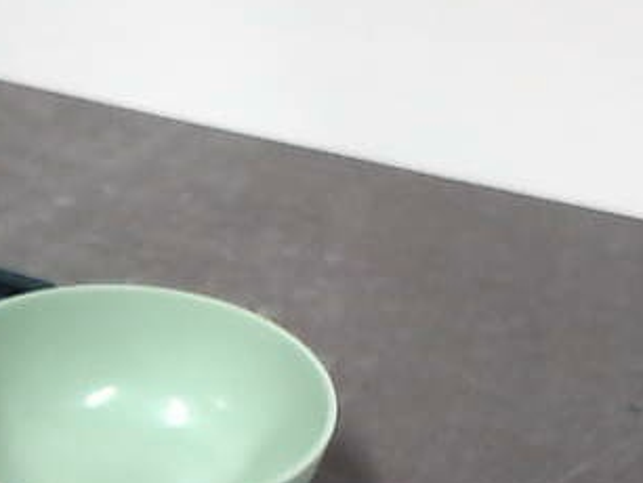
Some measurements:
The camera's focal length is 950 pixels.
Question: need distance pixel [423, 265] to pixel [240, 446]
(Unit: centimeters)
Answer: 24.2 cm.

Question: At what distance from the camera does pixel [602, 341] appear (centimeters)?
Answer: 51.4 cm.

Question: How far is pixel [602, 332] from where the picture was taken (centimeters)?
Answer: 52.5 cm.

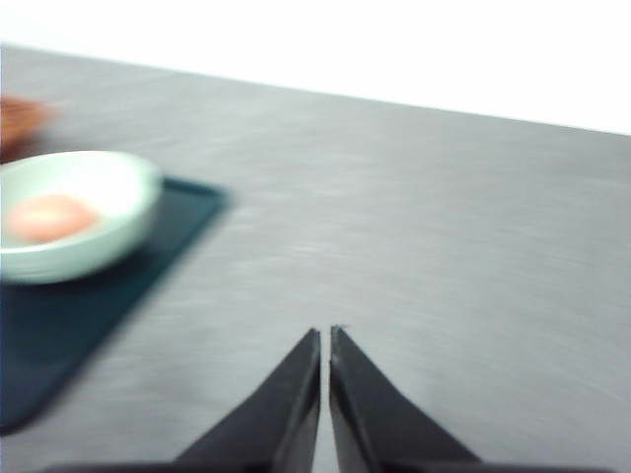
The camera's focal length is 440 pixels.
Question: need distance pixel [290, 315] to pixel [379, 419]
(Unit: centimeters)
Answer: 25.6 cm.

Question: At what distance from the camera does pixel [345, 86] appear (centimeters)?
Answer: 68.1 cm.

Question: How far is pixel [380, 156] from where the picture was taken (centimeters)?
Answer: 53.7 cm.

